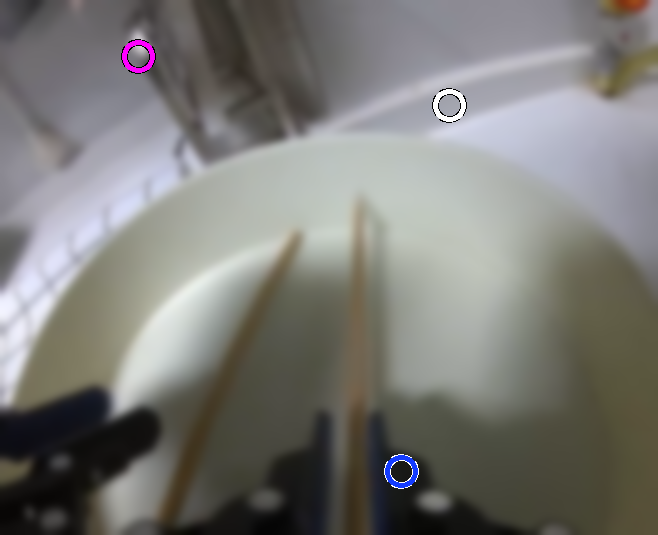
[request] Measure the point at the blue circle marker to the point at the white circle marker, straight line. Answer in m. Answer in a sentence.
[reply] They're about 0.278 metres apart.
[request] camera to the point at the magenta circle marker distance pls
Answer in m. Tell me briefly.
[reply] Somewhere near 0.214 metres.
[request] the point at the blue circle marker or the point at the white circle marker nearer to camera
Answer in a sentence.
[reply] That would be the point at the blue circle marker.
